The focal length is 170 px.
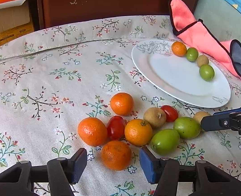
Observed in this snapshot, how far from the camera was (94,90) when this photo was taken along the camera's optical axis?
9.57 inches

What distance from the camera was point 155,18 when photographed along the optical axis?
396 millimetres

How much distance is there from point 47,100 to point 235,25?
0.494 m

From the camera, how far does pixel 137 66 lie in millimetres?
264

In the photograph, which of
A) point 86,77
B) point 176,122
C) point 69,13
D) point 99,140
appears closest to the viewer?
point 99,140

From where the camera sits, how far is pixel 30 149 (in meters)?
0.166

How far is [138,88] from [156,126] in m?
0.079

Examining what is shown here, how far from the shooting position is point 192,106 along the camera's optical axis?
0.244 meters

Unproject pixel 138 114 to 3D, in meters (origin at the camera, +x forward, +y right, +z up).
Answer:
(0.221, 0.024, -0.022)

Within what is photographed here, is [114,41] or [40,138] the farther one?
[114,41]

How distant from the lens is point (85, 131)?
168 millimetres

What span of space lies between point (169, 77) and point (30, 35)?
27.8cm

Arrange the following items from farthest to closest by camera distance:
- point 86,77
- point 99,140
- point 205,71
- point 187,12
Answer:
point 187,12 > point 205,71 > point 86,77 > point 99,140

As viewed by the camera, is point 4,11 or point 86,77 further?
point 4,11

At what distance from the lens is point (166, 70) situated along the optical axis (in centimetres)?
29.3

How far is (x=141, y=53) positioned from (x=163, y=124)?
156 millimetres

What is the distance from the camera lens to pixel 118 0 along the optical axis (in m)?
0.342

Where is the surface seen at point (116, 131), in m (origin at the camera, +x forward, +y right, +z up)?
(0.183, -0.005, -0.037)

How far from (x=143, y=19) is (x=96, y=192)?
0.376 meters

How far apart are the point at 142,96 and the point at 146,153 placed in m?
0.128

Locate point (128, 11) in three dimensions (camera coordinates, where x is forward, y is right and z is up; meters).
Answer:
(0.374, 0.021, 0.213)

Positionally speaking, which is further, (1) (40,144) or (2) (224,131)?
(2) (224,131)

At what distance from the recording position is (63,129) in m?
0.192
